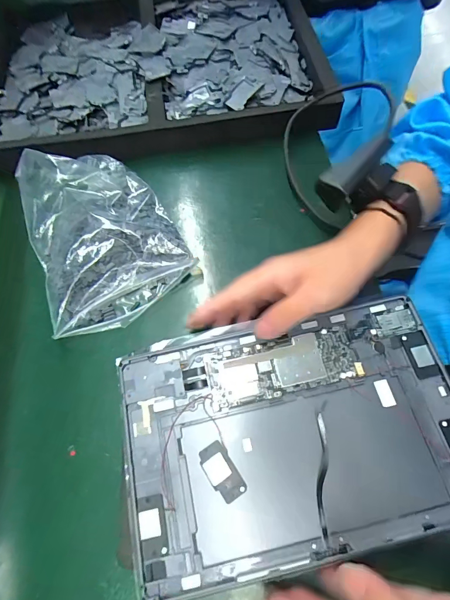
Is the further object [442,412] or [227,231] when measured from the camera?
[227,231]

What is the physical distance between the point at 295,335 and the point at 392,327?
0.08 metres

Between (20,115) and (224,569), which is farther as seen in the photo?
(20,115)

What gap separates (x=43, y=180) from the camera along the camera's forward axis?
1.178 ft

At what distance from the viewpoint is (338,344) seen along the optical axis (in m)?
0.28

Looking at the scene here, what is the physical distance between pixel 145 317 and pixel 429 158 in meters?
0.30

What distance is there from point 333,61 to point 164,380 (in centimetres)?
64.5

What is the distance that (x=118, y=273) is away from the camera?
13.02 inches

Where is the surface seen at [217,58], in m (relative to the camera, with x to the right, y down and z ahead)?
(-0.009, -0.310, 0.424)

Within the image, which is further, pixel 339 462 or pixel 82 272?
pixel 82 272

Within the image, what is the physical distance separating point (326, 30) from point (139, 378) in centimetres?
68.1

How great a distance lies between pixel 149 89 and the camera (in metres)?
0.40

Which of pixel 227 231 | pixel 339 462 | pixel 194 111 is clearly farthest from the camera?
pixel 194 111

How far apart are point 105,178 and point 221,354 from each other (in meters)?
0.23

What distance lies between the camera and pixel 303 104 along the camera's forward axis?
1.240 ft

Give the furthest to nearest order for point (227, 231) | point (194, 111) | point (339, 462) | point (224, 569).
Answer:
point (194, 111)
point (227, 231)
point (339, 462)
point (224, 569)

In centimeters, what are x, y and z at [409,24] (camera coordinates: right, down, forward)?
(33.3, -49.5, 59.5)

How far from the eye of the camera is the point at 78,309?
0.32 m

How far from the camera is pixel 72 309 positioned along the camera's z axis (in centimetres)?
32.1

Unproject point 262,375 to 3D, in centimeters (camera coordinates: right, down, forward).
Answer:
(3.0, 6.2, 27.0)

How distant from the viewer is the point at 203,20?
457 millimetres

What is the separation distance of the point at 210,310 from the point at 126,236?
12.9 centimetres

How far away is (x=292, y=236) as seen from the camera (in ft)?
1.19
